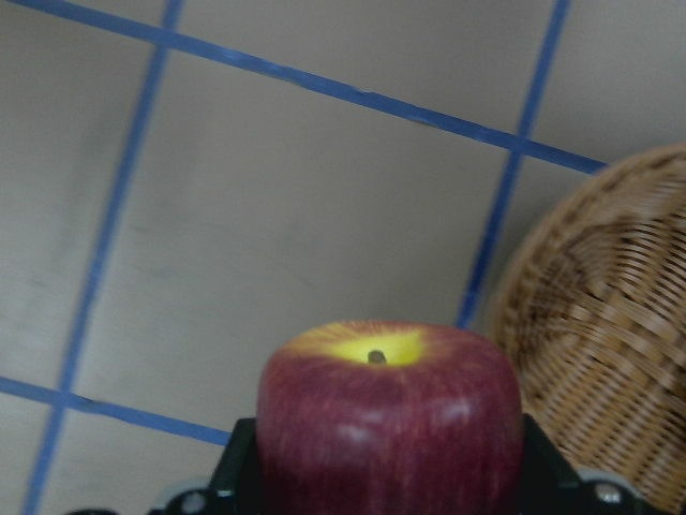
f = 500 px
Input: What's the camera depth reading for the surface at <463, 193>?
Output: 12.8 in.
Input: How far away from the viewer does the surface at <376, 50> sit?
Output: 12.4 in.
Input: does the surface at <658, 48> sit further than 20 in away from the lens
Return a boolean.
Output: False
